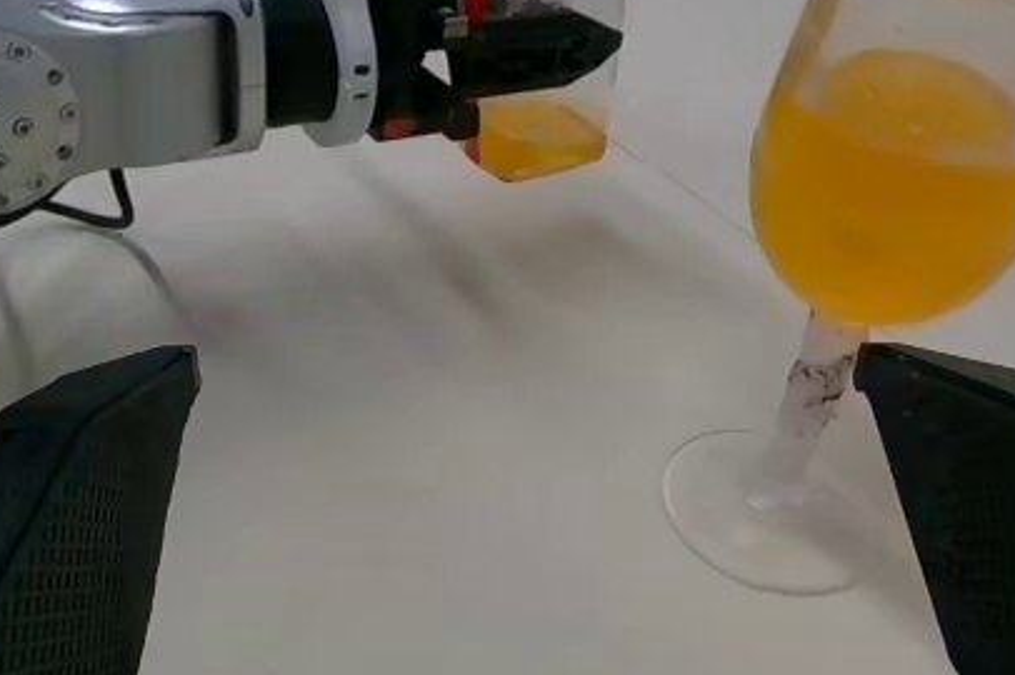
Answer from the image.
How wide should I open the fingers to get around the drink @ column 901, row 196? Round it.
approx. 0.07 meters
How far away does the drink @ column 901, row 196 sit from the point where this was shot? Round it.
approx. 0.22 meters
